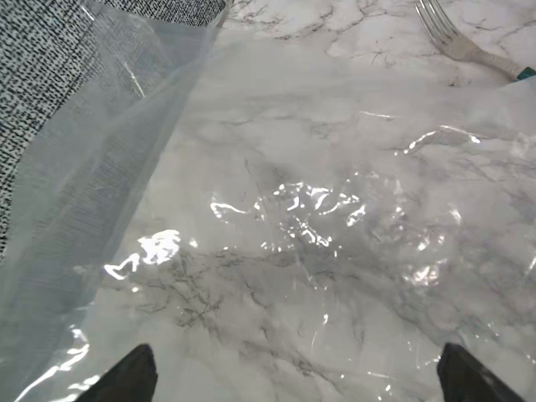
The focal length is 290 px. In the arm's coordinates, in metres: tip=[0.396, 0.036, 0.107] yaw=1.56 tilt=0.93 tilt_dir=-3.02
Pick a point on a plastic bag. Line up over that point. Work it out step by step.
Plastic bag: at (363, 215)
Going straight down, the gripper lands at: (320, 350)
Error right in the picture ≈ 0.035 m
Error up in the picture ≈ 0.081 m
Picture right, in the arm's axes = (cos(yaw), sin(yaw)) = (cos(1.56), sin(1.56)) = (0.011, 1.000)
Picture up, in the arm's axes = (-sin(yaw), cos(yaw)) = (-1.000, 0.011)
Move = error right * picture right + error up * picture up = 0.035 * (0.011, 1.000) + 0.081 * (-1.000, 0.011) = (-0.081, 0.036) m
Goal = tip + move = (0.396, 0.036) + (-0.081, 0.036) = (0.315, 0.072) m
Length of the move = sqrt((-0.081)^2 + 0.036^2) = 0.089 m
Lined up to begin with (within 0.02 m)? 0.089 >= 0.02, so no
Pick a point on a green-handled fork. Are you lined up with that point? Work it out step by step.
Green-handled fork: at (454, 44)
Going straight down, the gripper lands at: (320, 350)
Error right in the picture ≈ 0.127 m
Error up in the picture ≈ 0.221 m
Picture right, in the arm's axes = (cos(yaw), sin(yaw)) = (cos(1.56), sin(1.56)) = (0.011, 1.000)
Picture up, in the arm's axes = (-sin(yaw), cos(yaw)) = (-1.000, 0.011)
Move = error right * picture right + error up * picture up = 0.127 * (0.011, 1.000) + 0.221 * (-1.000, 0.011) = (-0.220, 0.129) m
Goal = tip + move = (0.396, 0.036) + (-0.220, 0.129) = (0.176, 0.165) m
Length of the move = sqrt((-0.220)^2 + 0.129^2) = 0.255 m
Lined up (within 0.02 m)? 0.255 >= 0.02, so no
